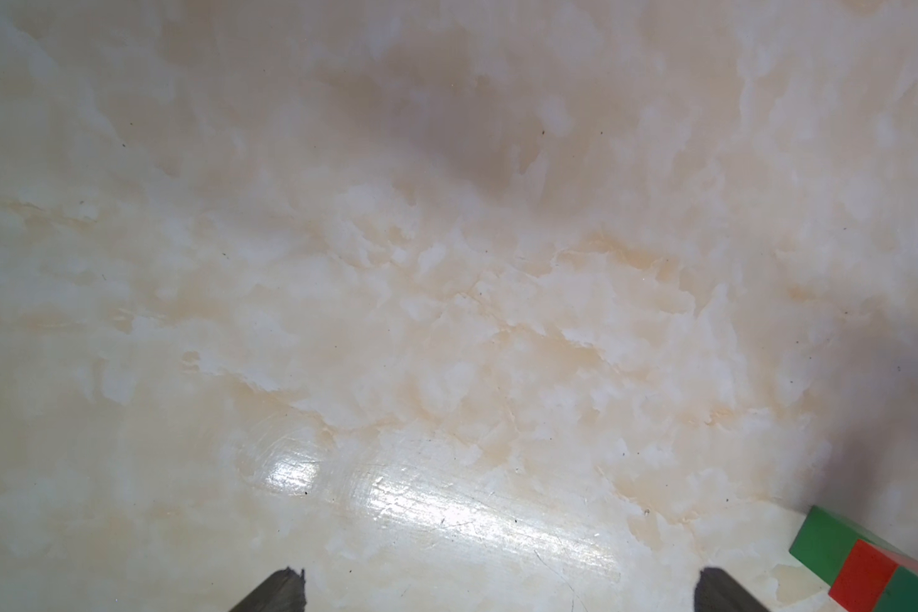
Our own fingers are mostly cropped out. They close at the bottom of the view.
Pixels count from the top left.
[INFO] sideways alignment to the green block at (826, 539): right 18.8 cm
[INFO] the green block at (826, 539) ahead of fingertips along the approach axis: 10.7 cm
